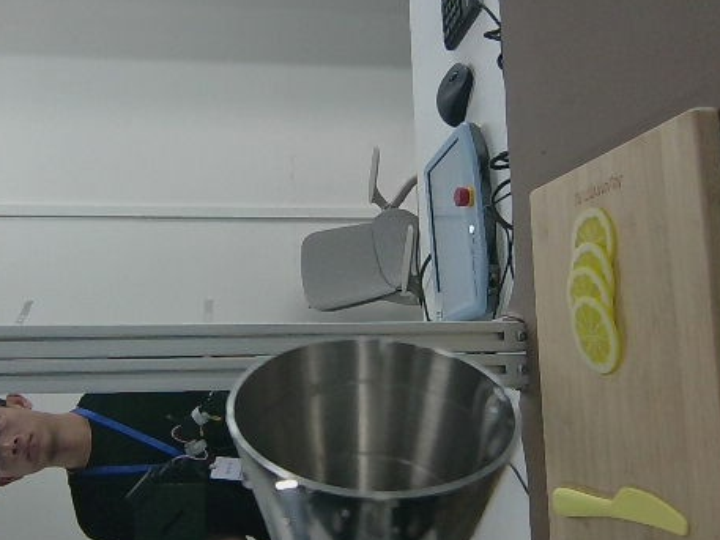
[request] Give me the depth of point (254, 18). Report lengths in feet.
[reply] Approx. 9.0 ft.
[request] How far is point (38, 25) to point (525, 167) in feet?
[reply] Approx. 7.9 ft.
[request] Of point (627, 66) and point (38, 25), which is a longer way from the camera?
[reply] Point (38, 25).
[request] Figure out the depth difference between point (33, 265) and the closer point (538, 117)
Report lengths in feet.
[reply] Approx. 5.8 ft.
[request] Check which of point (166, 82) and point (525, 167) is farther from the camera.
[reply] Point (166, 82).
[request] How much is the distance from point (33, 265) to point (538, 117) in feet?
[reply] Approx. 7.3 ft.
